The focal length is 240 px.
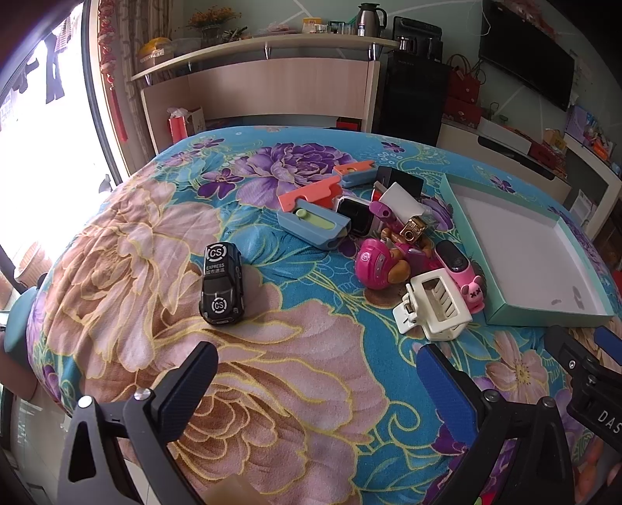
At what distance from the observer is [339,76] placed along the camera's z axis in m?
1.039

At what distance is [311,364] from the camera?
0.151m

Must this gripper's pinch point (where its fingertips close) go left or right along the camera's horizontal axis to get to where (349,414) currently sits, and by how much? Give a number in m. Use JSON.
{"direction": "right", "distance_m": 0.022}

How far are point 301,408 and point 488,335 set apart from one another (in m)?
0.164

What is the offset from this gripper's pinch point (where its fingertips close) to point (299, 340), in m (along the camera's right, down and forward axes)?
(-0.011, 0.011, 0.031)

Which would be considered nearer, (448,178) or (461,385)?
(461,385)

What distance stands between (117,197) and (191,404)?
1.229ft

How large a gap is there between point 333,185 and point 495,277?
0.201 metres

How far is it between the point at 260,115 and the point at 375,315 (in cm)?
180.4

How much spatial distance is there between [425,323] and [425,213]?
0.121 metres

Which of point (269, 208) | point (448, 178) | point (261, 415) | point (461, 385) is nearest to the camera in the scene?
point (461, 385)

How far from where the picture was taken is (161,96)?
0.902 m

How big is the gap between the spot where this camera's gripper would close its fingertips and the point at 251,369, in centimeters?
5.5

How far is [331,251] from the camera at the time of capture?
0.219 m

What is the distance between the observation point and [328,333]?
0.543ft

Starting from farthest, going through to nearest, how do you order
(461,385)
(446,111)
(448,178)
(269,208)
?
(446,111), (448,178), (269,208), (461,385)

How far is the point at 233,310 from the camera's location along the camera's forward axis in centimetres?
16.2

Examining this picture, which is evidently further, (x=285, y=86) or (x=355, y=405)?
(x=285, y=86)

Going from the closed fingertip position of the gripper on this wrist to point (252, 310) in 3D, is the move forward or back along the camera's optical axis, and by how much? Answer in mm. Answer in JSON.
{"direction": "forward", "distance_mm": 47}

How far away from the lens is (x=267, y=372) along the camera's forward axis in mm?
147

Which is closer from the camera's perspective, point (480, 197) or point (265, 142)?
point (480, 197)

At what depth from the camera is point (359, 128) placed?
132.6 centimetres

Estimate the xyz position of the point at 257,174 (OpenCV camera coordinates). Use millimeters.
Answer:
(-83, -141, 311)

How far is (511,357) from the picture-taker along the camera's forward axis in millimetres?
147

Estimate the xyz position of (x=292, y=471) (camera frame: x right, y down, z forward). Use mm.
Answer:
(-14, 119, 107)

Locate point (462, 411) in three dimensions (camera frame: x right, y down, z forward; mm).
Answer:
(52, 48, 62)

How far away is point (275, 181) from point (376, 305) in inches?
8.30
